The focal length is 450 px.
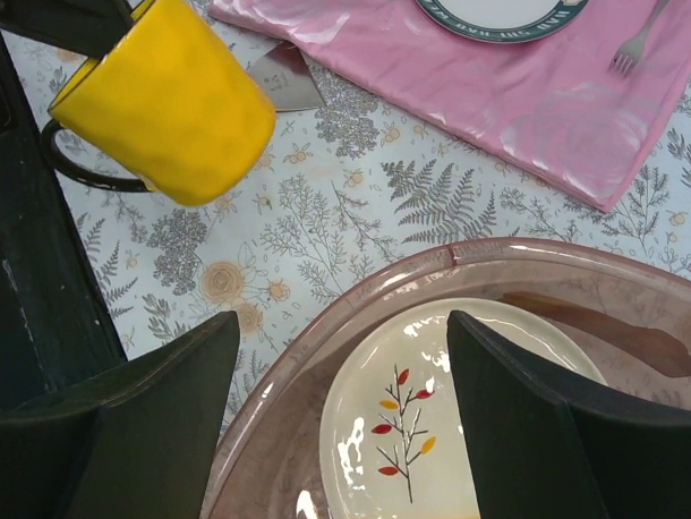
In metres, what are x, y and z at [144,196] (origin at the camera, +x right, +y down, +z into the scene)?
(-0.200, -0.063, 0.442)

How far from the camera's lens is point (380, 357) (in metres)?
0.326

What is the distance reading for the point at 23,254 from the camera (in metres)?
0.434

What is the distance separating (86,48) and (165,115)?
80mm

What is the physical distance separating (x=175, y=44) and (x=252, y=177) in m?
0.242

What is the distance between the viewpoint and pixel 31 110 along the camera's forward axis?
18.50 inches

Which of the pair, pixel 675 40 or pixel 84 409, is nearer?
pixel 84 409

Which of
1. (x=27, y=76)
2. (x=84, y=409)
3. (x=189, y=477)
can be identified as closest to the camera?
(x=84, y=409)

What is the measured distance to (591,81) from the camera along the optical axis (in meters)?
0.442

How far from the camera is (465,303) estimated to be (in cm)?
32.7

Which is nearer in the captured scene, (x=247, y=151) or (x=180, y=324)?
(x=247, y=151)

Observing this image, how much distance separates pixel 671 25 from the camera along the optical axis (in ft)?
1.479

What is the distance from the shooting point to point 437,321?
32.8 cm

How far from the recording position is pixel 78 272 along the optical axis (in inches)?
16.85

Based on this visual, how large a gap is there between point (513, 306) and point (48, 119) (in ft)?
1.619

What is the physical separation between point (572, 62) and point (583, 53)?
0.017 meters

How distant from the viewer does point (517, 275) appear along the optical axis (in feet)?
0.891

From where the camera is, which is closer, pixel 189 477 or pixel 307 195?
pixel 189 477

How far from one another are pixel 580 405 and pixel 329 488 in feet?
0.885

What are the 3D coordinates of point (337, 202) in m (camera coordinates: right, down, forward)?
(-0.008, -0.055, 0.432)

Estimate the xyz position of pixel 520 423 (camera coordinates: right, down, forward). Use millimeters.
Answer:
(34, 32, 86)

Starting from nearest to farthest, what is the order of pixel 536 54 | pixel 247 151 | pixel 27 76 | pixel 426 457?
pixel 247 151 → pixel 426 457 → pixel 536 54 → pixel 27 76

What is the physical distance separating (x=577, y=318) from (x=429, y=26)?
32.4 cm
